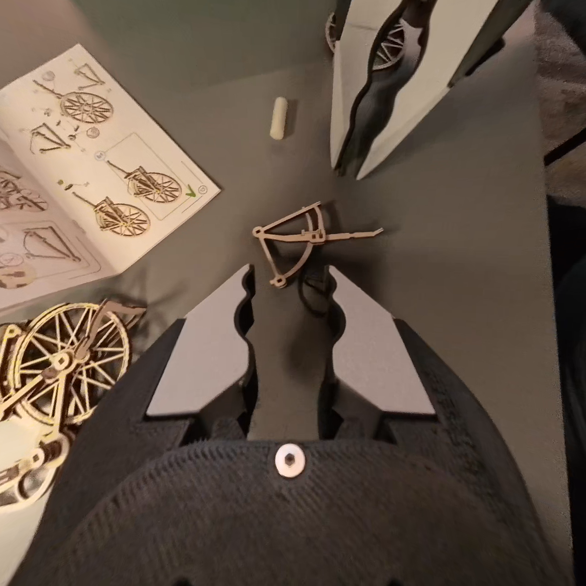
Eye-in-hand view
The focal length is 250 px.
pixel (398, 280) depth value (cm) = 16.8
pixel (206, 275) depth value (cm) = 16.3
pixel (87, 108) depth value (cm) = 17.8
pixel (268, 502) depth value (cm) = 4.4
